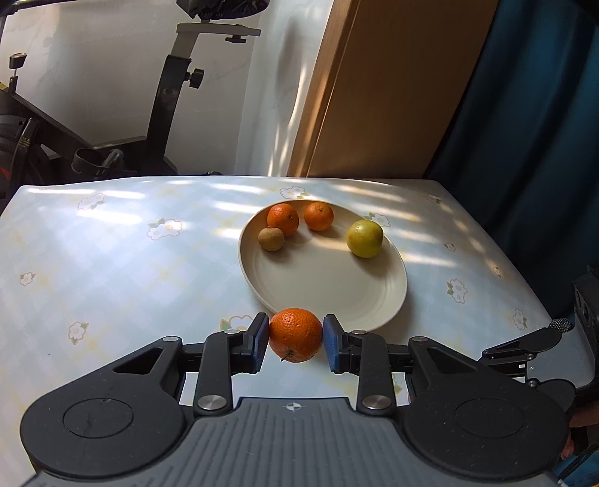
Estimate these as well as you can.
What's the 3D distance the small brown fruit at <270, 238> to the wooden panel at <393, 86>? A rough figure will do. roughly 35 centimeters
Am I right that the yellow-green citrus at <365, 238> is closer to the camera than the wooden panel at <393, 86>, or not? yes
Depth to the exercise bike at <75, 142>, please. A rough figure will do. roughly 53 centimeters
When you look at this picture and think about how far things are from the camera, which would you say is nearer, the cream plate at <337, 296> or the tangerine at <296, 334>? the tangerine
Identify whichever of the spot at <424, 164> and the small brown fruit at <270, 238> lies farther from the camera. the spot at <424, 164>
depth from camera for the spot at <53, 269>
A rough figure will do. roughly 23 centimeters
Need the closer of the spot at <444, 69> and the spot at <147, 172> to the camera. the spot at <444, 69>
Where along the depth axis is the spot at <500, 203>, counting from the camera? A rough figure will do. roughly 51 centimeters
